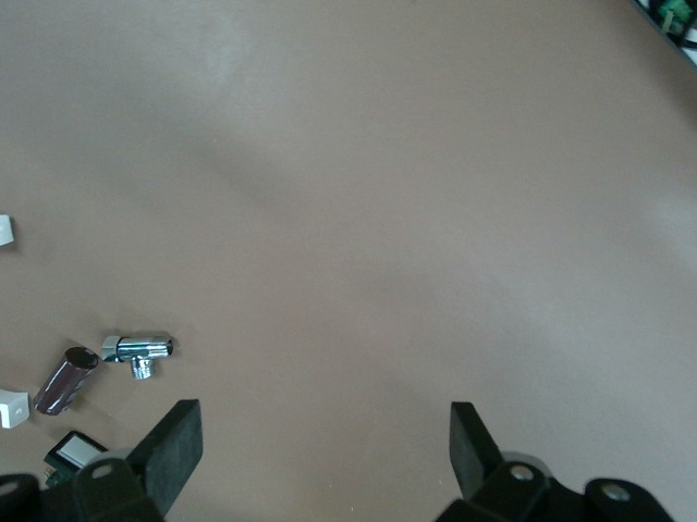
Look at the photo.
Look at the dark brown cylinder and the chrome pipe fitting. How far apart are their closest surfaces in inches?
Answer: 0.6 inches
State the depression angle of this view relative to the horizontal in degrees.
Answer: 79°
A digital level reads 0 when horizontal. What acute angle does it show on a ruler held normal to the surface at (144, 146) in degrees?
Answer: 90°
